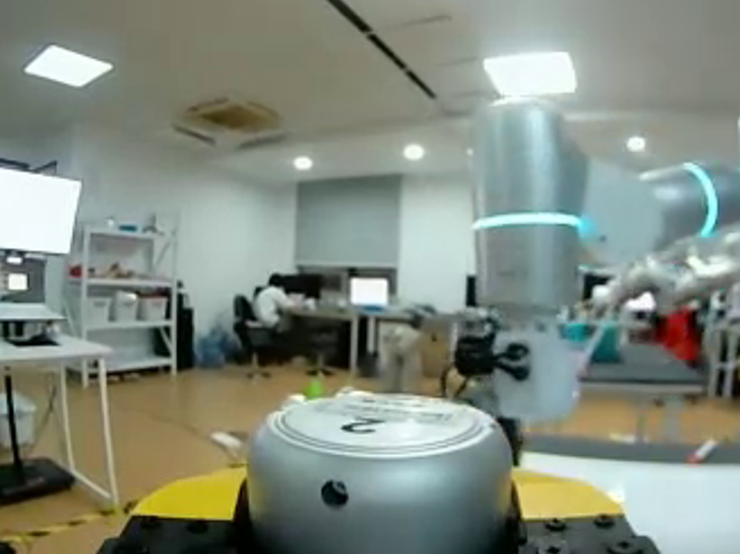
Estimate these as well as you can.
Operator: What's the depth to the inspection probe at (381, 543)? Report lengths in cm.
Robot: About 7.1 centimeters
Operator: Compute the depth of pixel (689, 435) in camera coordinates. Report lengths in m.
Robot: About 2.738 meters
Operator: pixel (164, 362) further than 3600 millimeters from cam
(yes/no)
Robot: Yes
